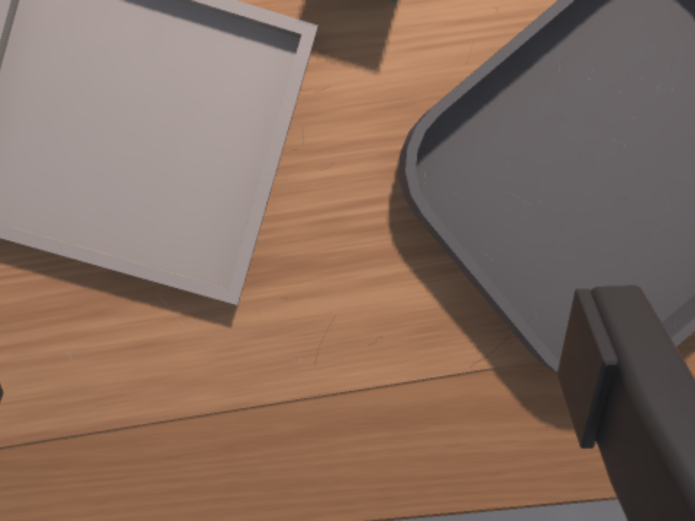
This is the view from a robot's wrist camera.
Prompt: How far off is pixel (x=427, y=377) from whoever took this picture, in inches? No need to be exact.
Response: 13 in

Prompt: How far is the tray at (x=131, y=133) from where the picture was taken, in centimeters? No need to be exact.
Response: 32 cm

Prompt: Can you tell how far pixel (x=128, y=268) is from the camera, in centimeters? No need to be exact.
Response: 31 cm

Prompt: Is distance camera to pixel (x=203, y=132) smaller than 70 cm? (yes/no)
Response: yes

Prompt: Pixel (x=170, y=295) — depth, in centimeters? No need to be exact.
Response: 32 cm

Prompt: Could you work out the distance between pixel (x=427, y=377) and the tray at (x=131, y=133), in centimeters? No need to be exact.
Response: 15 cm

